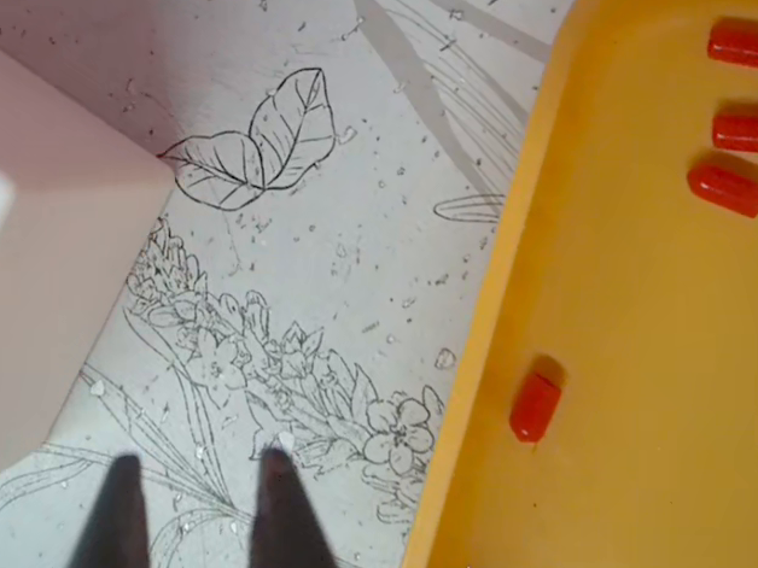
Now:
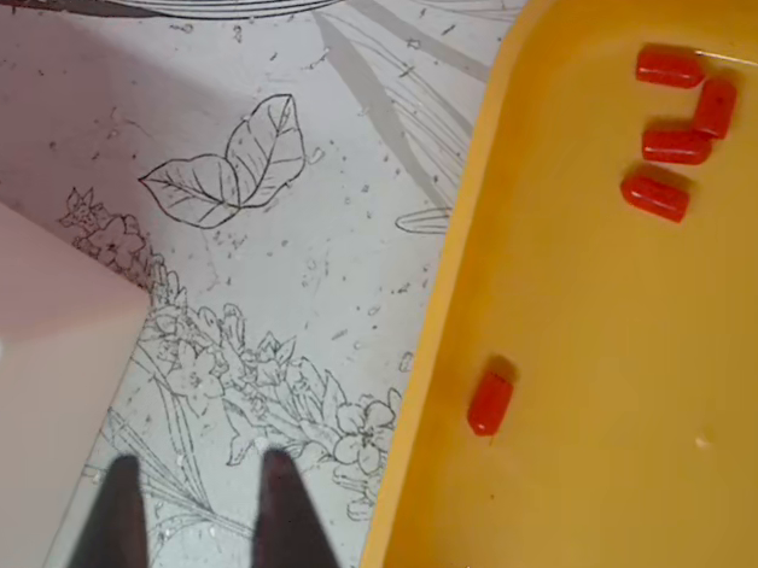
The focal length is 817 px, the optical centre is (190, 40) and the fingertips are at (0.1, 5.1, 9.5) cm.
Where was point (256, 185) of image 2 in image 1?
[282, 165]
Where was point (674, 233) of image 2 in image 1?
[747, 228]
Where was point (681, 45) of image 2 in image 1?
out of view
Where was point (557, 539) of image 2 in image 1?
[605, 552]
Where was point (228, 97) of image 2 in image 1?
[252, 69]
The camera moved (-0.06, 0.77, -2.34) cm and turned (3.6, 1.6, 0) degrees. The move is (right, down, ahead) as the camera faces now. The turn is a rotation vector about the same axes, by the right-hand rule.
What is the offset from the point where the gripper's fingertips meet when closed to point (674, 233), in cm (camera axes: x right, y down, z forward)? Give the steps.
Match in image 1: (747, 228)
Lens distortion: small
Corrected for the turn = (747, 228) rotated by (-3.6, -1.6, 0) degrees = (723, 279)
Shift in x = 723 - 674 = 49 px
Pixels from centre = 723 - 190 = 533 px
Depth = (focal length * move right - pixels from centre * move ahead) / shift = (817 * (-0.06) - 533 * (-2.34)) / 49 = (-49.02 - (-1247.22)) / 49 = 1198.2 / 49 = 24.5 cm
Right of the camera ≈ 14.5 cm
Down from the camera ≈ 5.4 cm
From the fingertips = (right, down, depth) - fingertips = (14.5, 5.4, 24.5) - (0.1, 5.1, 9.5) = (14.4, 0.3, 15.0) cm
Is that point where the fingertips would close? no
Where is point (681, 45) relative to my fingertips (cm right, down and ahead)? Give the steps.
Match in image 1: out of view, so can't triangulate
Depth by eye ≈ 25.9 cm
Right of the camera = (x - centre x) * depth / focal length = (681 - 190) * 25.9 / 817 = 15.6 cm
Down from the camera = (y - centre y) * depth / focal length = (45 - 40) * 25.9 / 817 = 0.2 cm
From the fingertips = (right, down, depth) - fingertips = (15.6, 0.2, 25.9) - (0.1, 5.1, 9.5) = (15.5, -4.9, 16.4) cm
Is that point where the fingertips would close? no
